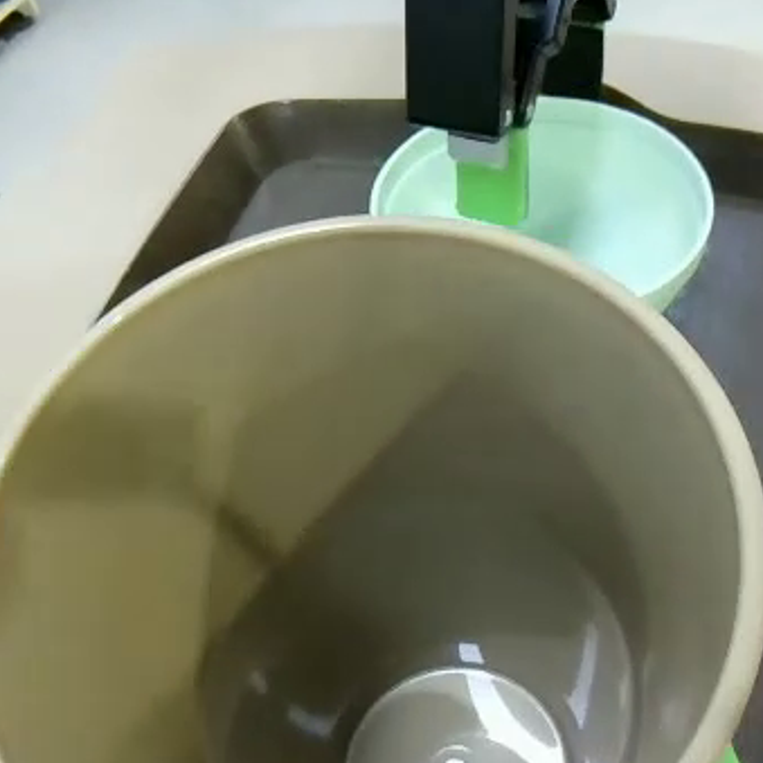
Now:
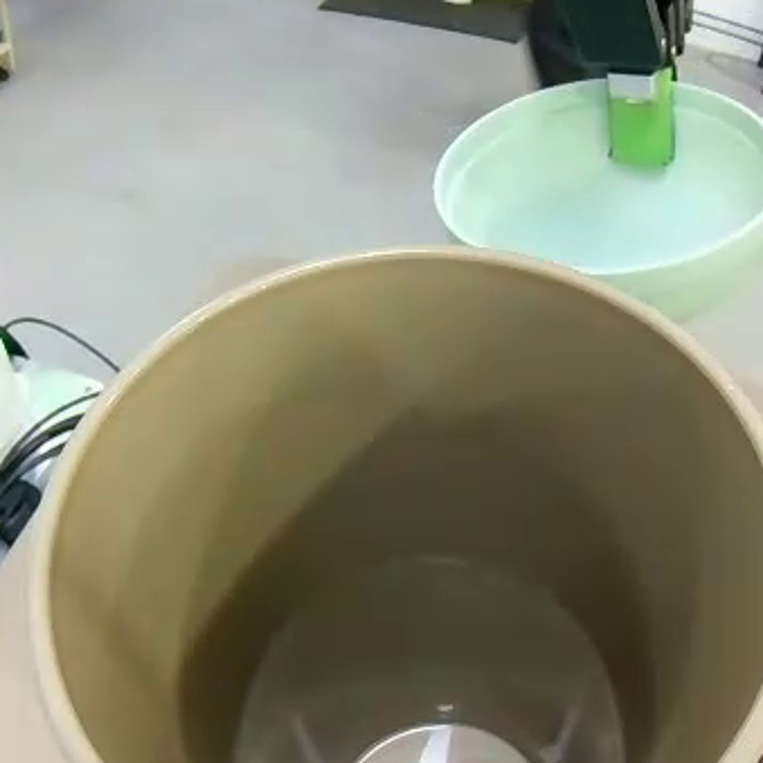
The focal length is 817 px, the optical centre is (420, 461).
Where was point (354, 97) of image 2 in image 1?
out of view
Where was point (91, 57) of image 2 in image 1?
out of view
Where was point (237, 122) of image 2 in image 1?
[266, 11]
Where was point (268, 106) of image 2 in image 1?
out of view
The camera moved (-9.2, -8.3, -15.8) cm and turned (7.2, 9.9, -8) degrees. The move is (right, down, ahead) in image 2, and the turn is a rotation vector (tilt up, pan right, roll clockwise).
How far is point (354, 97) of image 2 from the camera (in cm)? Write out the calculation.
In image 1: out of view, so can't triangulate
Depth by eye: about 259.7 cm
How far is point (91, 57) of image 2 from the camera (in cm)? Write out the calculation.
In image 1: out of view, so can't triangulate
Depth by eye: about 274.9 cm
